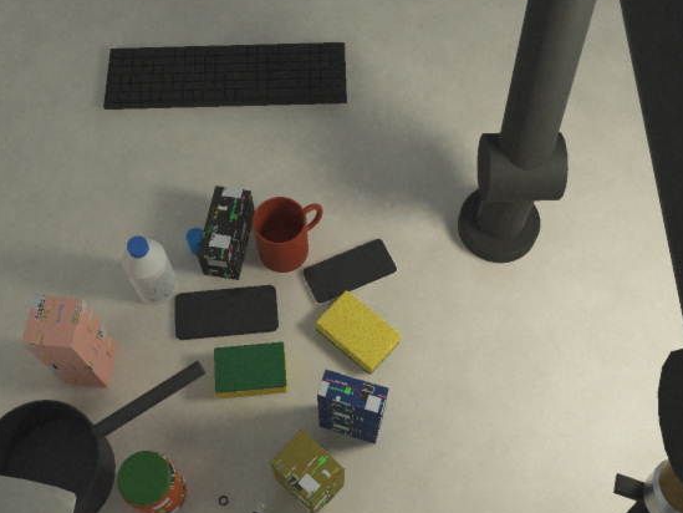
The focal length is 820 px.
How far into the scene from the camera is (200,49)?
1.49 metres

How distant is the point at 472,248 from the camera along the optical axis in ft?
4.34

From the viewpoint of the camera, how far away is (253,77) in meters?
1.46

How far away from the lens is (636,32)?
0.67 m

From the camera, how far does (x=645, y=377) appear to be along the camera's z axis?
49.34 inches

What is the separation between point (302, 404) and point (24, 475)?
415mm

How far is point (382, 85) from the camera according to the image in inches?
58.17

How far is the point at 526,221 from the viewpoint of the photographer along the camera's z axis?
52.13 inches

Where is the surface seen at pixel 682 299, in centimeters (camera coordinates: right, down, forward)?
(25.1, 3.1, 61.6)

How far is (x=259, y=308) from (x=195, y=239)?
150 mm

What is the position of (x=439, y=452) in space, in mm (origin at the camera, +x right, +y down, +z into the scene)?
(142, 284, 1204)

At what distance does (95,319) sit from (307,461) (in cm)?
36.0

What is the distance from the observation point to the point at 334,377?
3.503 feet

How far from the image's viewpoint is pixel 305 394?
123.8cm

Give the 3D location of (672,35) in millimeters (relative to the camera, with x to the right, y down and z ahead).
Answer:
(255, -171, 638)

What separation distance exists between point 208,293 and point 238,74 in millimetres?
423
